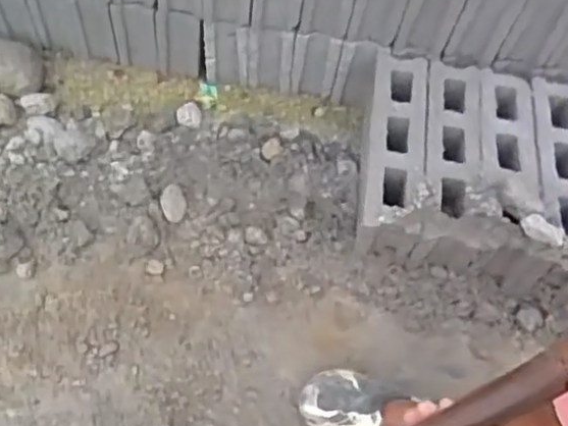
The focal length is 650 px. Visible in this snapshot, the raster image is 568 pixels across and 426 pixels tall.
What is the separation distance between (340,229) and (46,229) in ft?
1.902

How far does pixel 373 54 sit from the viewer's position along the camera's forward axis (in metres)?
1.370

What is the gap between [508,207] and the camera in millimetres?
1158

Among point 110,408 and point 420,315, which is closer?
point 110,408

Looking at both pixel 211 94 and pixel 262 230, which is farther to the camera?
pixel 211 94

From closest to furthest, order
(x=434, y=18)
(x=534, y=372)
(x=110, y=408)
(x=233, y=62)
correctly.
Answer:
(x=534, y=372) < (x=110, y=408) < (x=434, y=18) < (x=233, y=62)

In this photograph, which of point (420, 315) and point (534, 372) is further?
point (420, 315)

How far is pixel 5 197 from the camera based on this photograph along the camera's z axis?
4.134 ft

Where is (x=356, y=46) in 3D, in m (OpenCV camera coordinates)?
(0.150, -0.351, 1.355)

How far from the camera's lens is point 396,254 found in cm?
123.9

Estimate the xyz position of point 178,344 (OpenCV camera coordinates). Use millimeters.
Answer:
(-194, 240, 1198)

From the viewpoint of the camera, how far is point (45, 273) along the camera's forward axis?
124.3 cm

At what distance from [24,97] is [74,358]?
58.3 cm

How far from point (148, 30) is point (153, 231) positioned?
471mm

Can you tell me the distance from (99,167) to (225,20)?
16.01 inches

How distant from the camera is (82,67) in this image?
4.968ft

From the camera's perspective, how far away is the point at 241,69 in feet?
4.745

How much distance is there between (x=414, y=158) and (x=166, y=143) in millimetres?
529

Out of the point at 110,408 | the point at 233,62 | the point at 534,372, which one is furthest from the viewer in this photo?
the point at 233,62

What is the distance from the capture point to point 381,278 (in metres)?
1.262

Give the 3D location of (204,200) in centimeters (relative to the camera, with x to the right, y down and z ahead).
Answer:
(-16.5, -2.7, 132.5)

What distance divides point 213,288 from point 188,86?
51.8 centimetres

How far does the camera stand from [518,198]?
3.836ft
